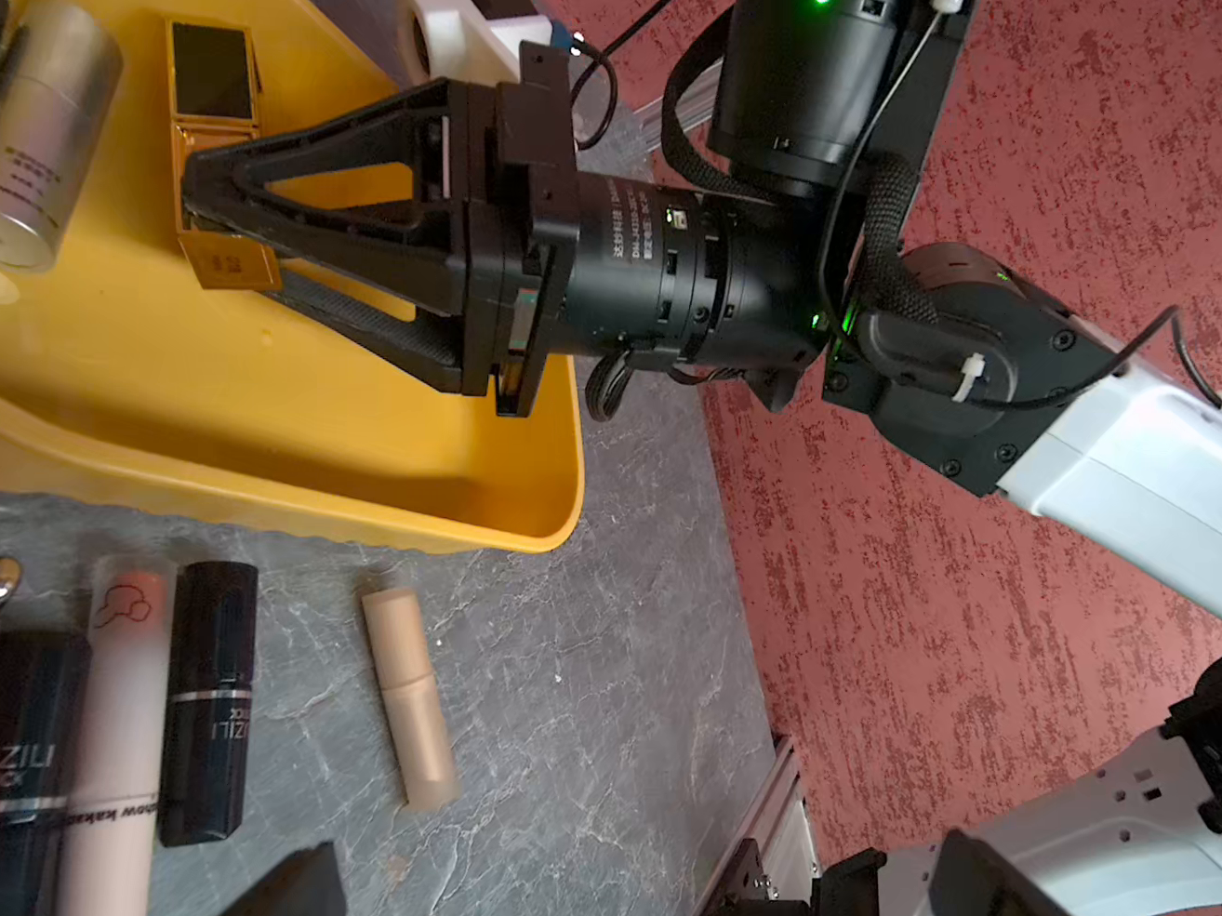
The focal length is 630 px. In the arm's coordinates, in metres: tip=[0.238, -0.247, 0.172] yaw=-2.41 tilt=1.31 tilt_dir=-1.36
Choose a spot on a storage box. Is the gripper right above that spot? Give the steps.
Storage box: pixel (139, 470)
Going straight down, the gripper lands at: (112, 888)
Gap right in the picture ≈ -0.047 m (measured in the arm's xy plane; from this camera angle, the point appears right of the landing spot)
Gap up in the picture ≈ 0.072 m
Picture right, in the arm's axes = (cos(yaw), sin(yaw)) = (cos(-2.41), sin(-2.41)) = (-0.744, -0.668)
Picture up, in the arm's axes = (-sin(yaw), cos(yaw)) = (0.668, -0.744)
Move = gap right * picture right + gap up * picture up = -0.047 * (-0.744, -0.668) + 0.072 * (0.668, -0.744) = (0.083, -0.022) m
Goal = tip + move = (0.238, -0.247) + (0.083, -0.022) = (0.321, -0.269) m
Length of the move = sqrt(0.083^2 + (-0.022)^2) = 0.086 m
Lined up (within 0.02 m)? 0.086 >= 0.02, so no
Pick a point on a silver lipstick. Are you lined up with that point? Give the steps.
Silver lipstick: pixel (32, 130)
Going straight down, the gripper lands at: (112, 888)
Gap right in the picture ≈ -0.086 m
Gap up in the picture ≈ 0.163 m
Picture right, in the arm's axes = (cos(yaw), sin(yaw)) = (cos(-2.41), sin(-2.41)) = (-0.744, -0.668)
Picture up, in the arm's axes = (-sin(yaw), cos(yaw)) = (0.668, -0.744)
Move = gap right * picture right + gap up * picture up = -0.086 * (-0.744, -0.668) + 0.163 * (0.668, -0.744) = (0.173, -0.064) m
Goal = tip + move = (0.238, -0.247) + (0.173, -0.064) = (0.411, -0.311) m
Length of the move = sqrt(0.173^2 + (-0.064)^2) = 0.184 m
Lined up (within 0.02 m)? 0.184 >= 0.02, so no
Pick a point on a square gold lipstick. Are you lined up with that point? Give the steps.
Square gold lipstick: pixel (215, 84)
Going straight down, the gripper lands at: (112, 888)
Gap right in the picture ≈ -0.063 m (measured in the arm's xy plane; from this camera angle, the point appears right of the landing spot)
Gap up in the picture ≈ 0.201 m
Picture right, in the arm's axes = (cos(yaw), sin(yaw)) = (cos(-2.41), sin(-2.41)) = (-0.744, -0.668)
Picture up, in the arm's axes = (-sin(yaw), cos(yaw)) = (0.668, -0.744)
Move = gap right * picture right + gap up * picture up = -0.063 * (-0.744, -0.668) + 0.201 * (0.668, -0.744) = (0.181, -0.107) m
Goal = tip + move = (0.238, -0.247) + (0.181, -0.107) = (0.419, -0.354) m
Length of the move = sqrt(0.181^2 + (-0.107)^2) = 0.210 m
Lined up (within 0.02 m)? 0.210 >= 0.02, so no
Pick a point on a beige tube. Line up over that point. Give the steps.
Beige tube: pixel (408, 702)
Going straight down, the gripper lands at: (112, 888)
Gap right in the picture ≈ 0.083 m
Gap up in the picture ≈ 0.063 m
Picture right, in the arm's axes = (cos(yaw), sin(yaw)) = (cos(-2.41), sin(-2.41)) = (-0.744, -0.668)
Picture up, in the arm's axes = (-sin(yaw), cos(yaw)) = (0.668, -0.744)
Move = gap right * picture right + gap up * picture up = 0.083 * (-0.744, -0.668) + 0.063 * (0.668, -0.744) = (-0.020, -0.102) m
Goal = tip + move = (0.238, -0.247) + (-0.020, -0.102) = (0.218, -0.349) m
Length of the move = sqrt((-0.020)^2 + (-0.102)^2) = 0.104 m
Lined up to begin with (within 0.02 m)? 0.104 >= 0.02, so no
